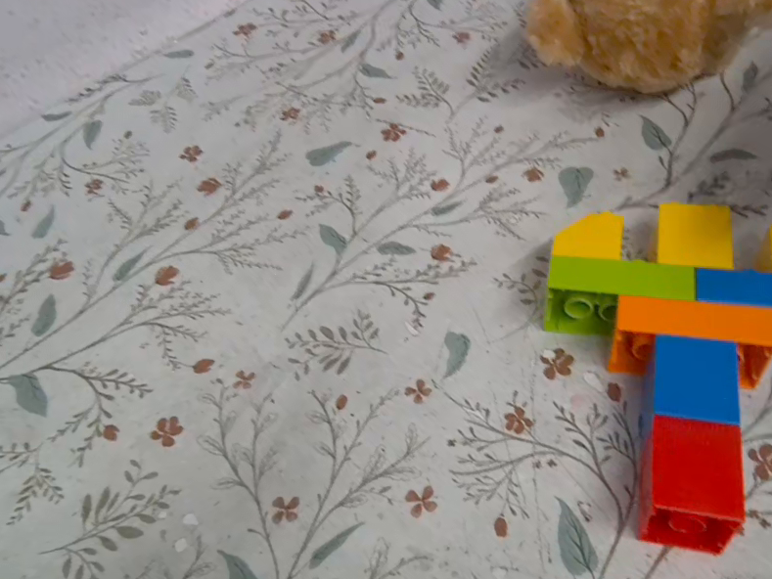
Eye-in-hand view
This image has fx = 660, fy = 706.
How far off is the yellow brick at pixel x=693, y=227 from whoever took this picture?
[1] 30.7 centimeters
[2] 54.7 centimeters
1

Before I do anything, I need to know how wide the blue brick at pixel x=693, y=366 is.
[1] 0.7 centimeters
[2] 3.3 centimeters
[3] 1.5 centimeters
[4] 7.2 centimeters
2

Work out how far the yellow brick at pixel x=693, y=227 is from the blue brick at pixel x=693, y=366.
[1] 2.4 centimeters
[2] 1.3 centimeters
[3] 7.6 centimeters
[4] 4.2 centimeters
3

